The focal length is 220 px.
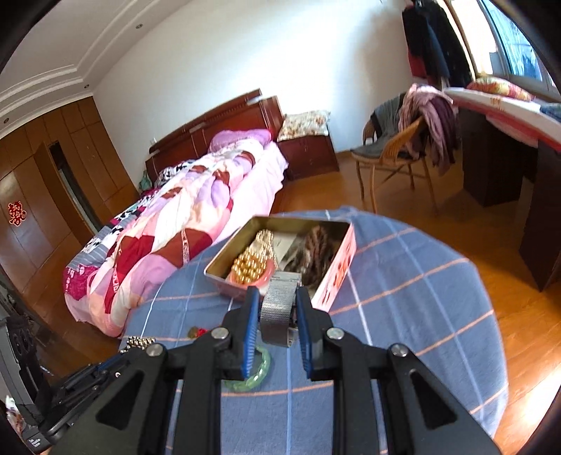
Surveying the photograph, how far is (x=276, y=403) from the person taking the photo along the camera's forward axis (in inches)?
6.87

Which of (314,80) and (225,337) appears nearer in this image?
(225,337)

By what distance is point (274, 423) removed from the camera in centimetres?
15.5

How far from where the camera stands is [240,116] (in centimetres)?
200.5

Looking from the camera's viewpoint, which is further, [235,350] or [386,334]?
[386,334]

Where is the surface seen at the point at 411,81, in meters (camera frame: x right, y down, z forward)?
(1.485, -1.707, 1.488)

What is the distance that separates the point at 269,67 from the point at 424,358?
2538 millimetres

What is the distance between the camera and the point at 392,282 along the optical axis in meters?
0.234

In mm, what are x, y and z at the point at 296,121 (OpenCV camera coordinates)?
(223, -1157, 1877)

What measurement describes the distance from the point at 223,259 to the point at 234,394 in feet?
0.731

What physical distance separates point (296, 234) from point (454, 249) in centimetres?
101.3

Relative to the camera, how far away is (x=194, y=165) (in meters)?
1.707

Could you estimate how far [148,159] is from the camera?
2.689m

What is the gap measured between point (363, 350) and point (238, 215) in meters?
1.058

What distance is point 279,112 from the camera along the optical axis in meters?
1.911

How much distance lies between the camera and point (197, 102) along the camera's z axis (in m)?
2.105

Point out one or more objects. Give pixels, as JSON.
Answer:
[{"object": "silver mesh watch band", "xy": [277, 308]}, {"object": "green bangle", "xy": [258, 371]}]

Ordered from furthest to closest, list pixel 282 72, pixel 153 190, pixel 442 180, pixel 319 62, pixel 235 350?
pixel 153 190, pixel 282 72, pixel 319 62, pixel 442 180, pixel 235 350
